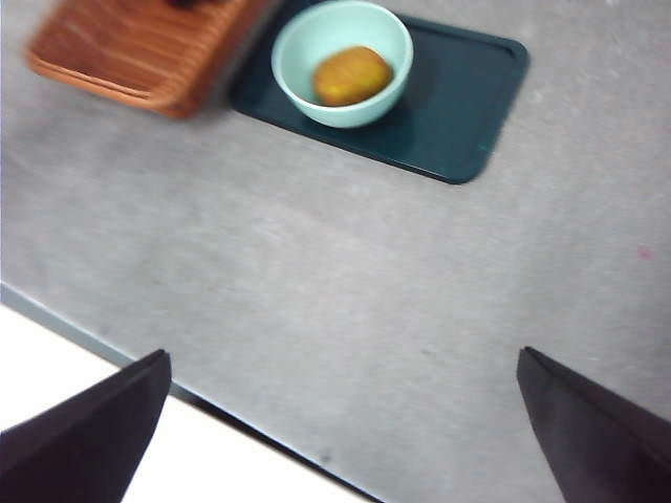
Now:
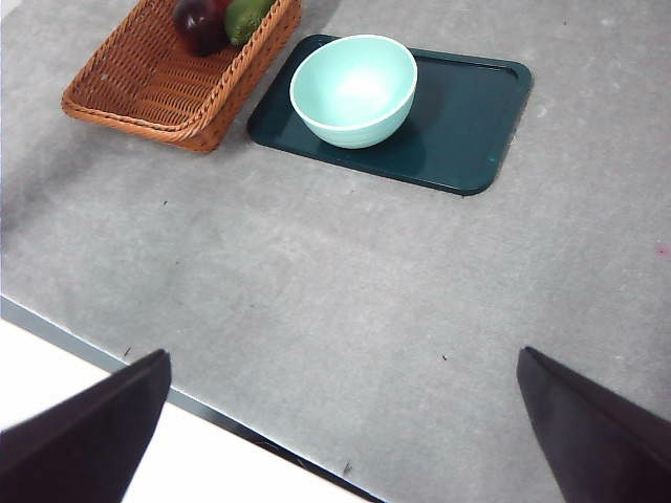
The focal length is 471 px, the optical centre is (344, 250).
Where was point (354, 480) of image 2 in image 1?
[333, 469]
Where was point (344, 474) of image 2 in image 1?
[323, 462]
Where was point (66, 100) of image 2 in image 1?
[28, 53]
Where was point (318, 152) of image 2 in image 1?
[302, 127]
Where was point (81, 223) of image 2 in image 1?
[49, 190]
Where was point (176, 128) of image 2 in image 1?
[152, 95]
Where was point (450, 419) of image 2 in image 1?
[427, 412]
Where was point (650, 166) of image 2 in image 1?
[640, 163]
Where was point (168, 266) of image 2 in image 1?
[144, 243]
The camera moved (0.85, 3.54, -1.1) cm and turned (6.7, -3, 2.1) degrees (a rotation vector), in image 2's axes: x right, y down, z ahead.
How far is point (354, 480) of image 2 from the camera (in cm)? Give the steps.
Match in image 1: (333, 469)
Lens distortion: small
With the camera's turn undone = (333, 469) rotated by (-6.7, 3, -2.1) degrees = (367, 540)
Shift in y = 540 - 480 = 60 px
Pixels from centre = 540 - 250 = 290 px
Depth = (focal length * move down - pixels from centre * move ahead) / shift = (471 * 3.54 - 290 * (-1.1)) / 60 = (1667.34 - (-319)) / 60 = 1986.34 / 60 = 33.1 cm
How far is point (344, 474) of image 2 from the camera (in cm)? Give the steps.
Match in image 1: (323, 462)
Lens distortion: small
With the camera's turn undone = (323, 462) rotated by (-6.7, 3, -2.1) degrees = (356, 532)
Shift in y = 532 - 474 = 58 px
Pixels from centre = 532 - 250 = 282 px
Depth = (focal length * move down - pixels from centre * move ahead) / shift = (471 * 3.54 - 282 * (-1.1)) / 58 = (1667.34 - (-310.2)) / 58 = 1977.54 / 58 = 34.1 cm
